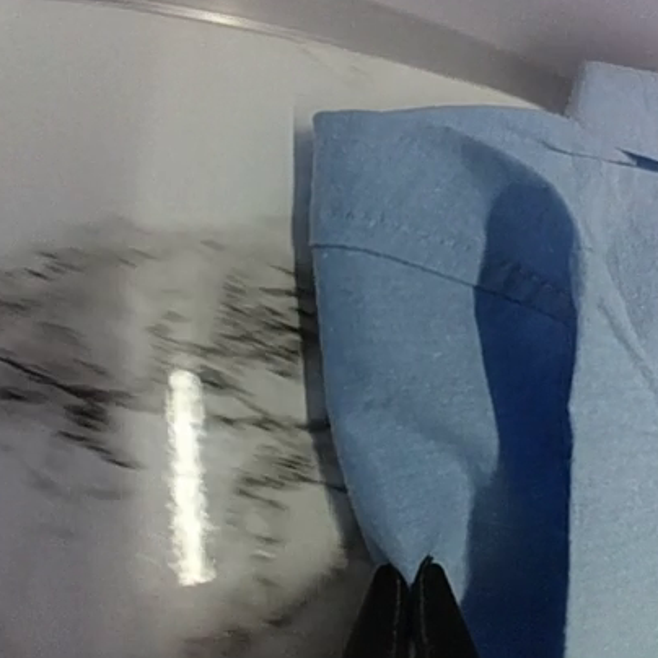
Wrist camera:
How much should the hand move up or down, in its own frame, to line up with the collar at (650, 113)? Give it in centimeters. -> The gripper's vertical error to the collar at (650, 113), expressed in its own frame, is 7.6 centimeters up.
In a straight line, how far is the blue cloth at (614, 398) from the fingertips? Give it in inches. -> From the fingertips, the distance to the blue cloth at (614, 398) comes to 2.6 inches.
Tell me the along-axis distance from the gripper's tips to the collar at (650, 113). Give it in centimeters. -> Counting only the direction the gripper points, the collar at (650, 113) is ahead of the jaw tips by 12.4 centimeters.
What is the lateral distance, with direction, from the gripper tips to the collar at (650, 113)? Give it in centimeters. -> Measured left/right from the fingertips, the collar at (650, 113) sits 8.5 centimeters right.
